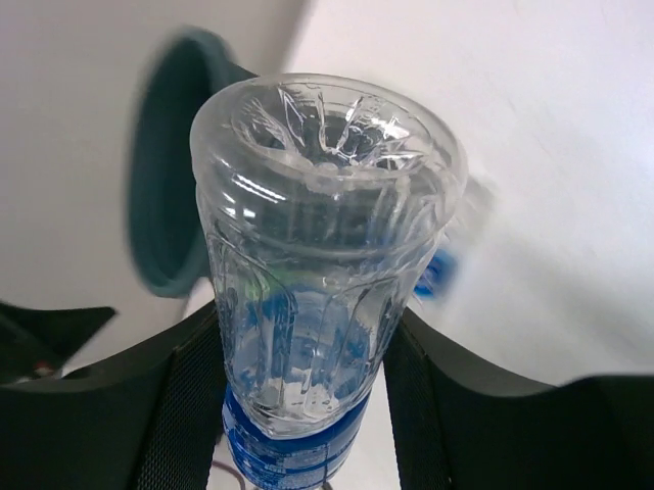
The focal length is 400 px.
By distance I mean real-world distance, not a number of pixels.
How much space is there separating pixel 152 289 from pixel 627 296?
0.38 metres

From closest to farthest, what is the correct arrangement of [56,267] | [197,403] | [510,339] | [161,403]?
[161,403], [197,403], [510,339], [56,267]

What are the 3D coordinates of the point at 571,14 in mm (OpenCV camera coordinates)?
(205, -199, 332)

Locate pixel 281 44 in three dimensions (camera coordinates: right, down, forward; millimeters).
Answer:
(-76, -344, 661)

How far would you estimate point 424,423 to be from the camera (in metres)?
0.08

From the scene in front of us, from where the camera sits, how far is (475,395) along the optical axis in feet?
0.18

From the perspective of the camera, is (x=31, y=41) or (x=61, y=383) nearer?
(x=61, y=383)

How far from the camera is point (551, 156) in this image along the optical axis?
34.0 cm

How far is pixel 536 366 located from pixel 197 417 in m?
0.33

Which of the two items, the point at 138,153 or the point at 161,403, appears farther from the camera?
the point at 138,153

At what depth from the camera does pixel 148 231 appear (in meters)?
0.42

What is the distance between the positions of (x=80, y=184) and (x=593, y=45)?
2.228ft

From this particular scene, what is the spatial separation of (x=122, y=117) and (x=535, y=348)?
0.62 meters

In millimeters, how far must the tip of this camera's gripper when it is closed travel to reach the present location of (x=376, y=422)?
380

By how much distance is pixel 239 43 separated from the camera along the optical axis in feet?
2.05

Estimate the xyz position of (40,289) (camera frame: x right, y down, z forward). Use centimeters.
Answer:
(-50.5, 6.7, 69.6)

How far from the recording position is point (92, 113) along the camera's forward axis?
57.3 centimetres

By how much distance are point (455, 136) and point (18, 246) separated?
0.67 metres

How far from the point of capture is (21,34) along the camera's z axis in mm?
479

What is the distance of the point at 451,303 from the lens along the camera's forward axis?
0.41 metres

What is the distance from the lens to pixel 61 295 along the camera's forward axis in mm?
727

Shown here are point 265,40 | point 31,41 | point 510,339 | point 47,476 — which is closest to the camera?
point 47,476

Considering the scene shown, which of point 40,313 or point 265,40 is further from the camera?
point 265,40

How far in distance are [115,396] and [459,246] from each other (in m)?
0.38

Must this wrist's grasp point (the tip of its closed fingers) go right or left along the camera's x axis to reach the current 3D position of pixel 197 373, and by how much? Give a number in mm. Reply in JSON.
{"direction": "left", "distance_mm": 26}

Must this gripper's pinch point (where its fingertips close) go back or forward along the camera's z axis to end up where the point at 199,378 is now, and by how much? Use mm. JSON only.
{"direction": "back", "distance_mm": 49}

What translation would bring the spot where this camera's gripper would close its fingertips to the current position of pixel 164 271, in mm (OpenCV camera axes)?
(-148, 2, 227)
